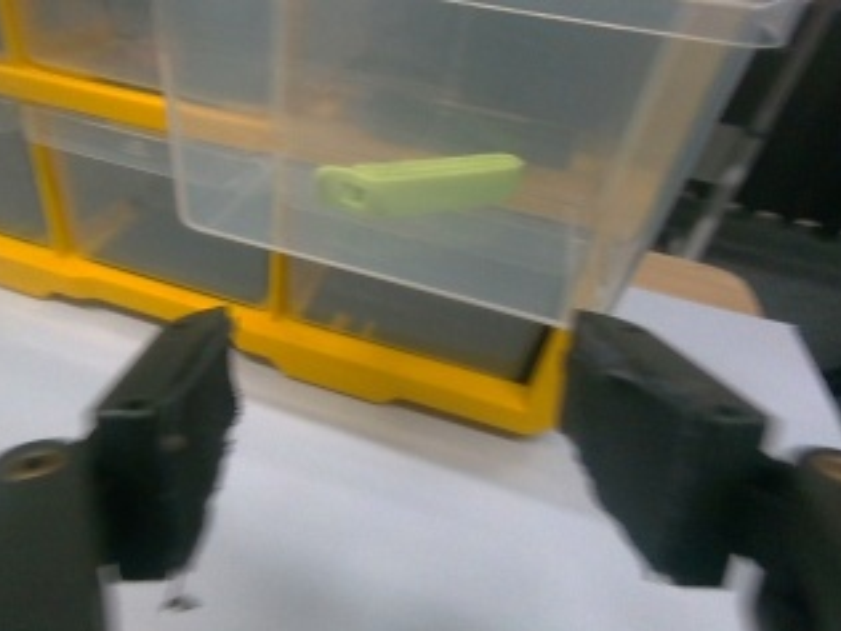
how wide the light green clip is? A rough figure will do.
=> approximately 0.01 m
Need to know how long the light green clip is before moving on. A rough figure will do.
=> approximately 0.05 m
